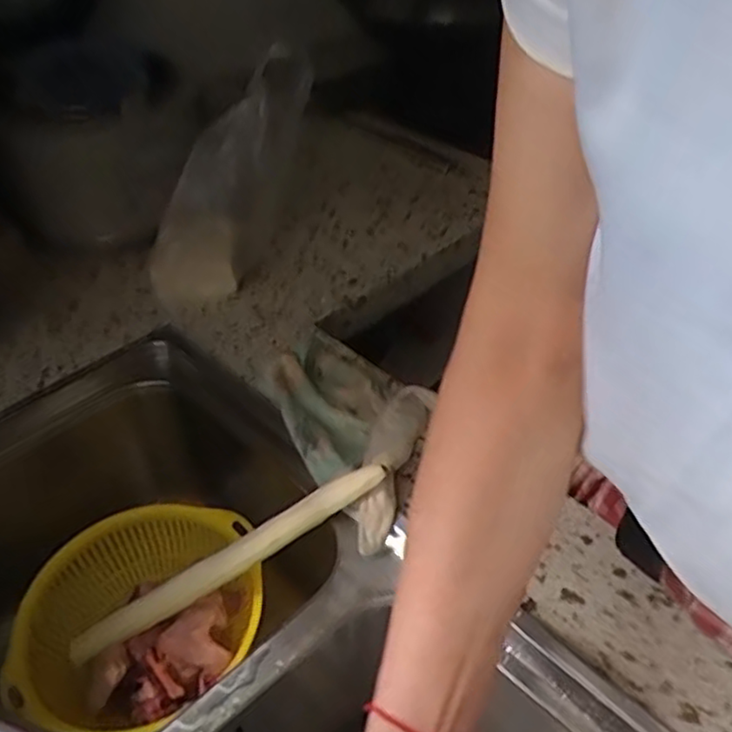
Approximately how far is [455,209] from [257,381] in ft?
1.236

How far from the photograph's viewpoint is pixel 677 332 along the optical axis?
24.7cm

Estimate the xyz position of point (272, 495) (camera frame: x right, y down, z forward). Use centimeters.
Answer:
(-10.8, 14.9, 79.3)

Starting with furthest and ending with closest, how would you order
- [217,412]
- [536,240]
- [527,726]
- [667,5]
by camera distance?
[217,412] > [527,726] > [536,240] > [667,5]

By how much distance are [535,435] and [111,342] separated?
0.501 m

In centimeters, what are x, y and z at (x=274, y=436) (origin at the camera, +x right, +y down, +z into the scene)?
(-10.4, 8.1, 78.0)

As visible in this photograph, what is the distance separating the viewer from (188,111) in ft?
2.879

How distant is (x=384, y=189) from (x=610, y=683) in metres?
0.680

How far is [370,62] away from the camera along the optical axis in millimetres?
1204

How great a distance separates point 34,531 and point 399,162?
68.5 cm

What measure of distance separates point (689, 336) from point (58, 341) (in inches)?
24.88

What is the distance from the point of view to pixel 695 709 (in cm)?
42.5

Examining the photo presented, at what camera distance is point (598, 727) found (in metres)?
0.428

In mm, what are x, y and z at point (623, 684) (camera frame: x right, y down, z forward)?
(164, 202, 436)

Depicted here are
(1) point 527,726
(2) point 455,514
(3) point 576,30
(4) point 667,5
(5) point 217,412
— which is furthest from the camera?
(5) point 217,412

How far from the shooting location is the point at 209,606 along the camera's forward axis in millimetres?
616

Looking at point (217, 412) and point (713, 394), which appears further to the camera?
point (217, 412)

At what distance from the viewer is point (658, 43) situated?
214mm

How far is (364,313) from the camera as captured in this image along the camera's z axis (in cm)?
76.5

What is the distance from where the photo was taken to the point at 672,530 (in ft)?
1.036

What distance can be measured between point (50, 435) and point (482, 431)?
45.4cm

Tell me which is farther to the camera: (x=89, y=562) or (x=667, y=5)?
(x=89, y=562)

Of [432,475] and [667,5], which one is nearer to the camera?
[667,5]
